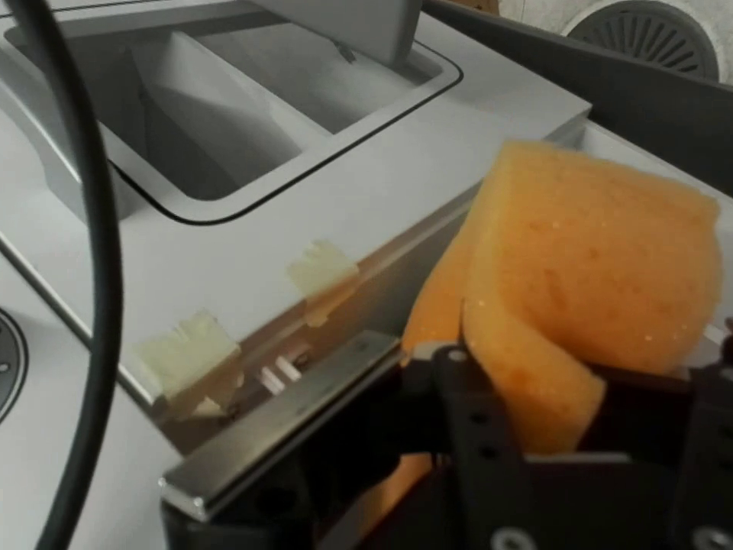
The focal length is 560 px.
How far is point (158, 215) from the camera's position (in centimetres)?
19.2

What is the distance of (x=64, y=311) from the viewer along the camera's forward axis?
0.523ft

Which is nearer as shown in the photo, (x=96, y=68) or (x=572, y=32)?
(x=96, y=68)

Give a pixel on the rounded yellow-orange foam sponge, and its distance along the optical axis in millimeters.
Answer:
(603,253), 127 millimeters

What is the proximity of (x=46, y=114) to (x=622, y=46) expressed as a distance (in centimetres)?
80.0

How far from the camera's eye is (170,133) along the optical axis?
1.191ft

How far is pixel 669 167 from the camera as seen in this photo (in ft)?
1.03

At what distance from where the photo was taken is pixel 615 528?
81mm

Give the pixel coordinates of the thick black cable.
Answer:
(104, 267)

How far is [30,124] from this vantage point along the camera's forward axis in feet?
0.57

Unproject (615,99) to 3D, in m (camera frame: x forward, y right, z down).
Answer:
(0.370, 0.166, -0.117)

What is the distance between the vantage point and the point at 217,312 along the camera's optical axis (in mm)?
171

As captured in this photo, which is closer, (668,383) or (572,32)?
(668,383)

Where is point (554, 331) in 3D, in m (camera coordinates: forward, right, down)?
(0.125, 0.043, 0.013)

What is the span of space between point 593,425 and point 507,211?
0.170ft

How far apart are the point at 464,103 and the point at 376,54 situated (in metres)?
0.08

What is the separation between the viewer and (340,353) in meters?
0.13

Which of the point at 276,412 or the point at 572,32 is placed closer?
the point at 276,412

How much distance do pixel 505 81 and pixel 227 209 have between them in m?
0.21
